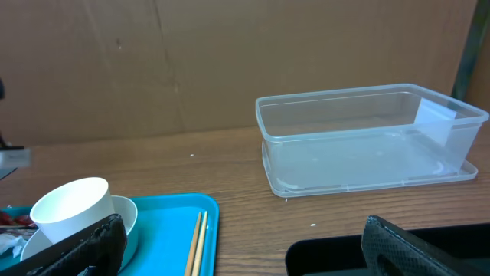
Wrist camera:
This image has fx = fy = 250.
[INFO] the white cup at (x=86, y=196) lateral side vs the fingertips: Left.
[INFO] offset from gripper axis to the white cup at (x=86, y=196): 19.0 centimetres left, 11.7 centimetres down.
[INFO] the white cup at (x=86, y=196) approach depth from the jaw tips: 16.7 centimetres.
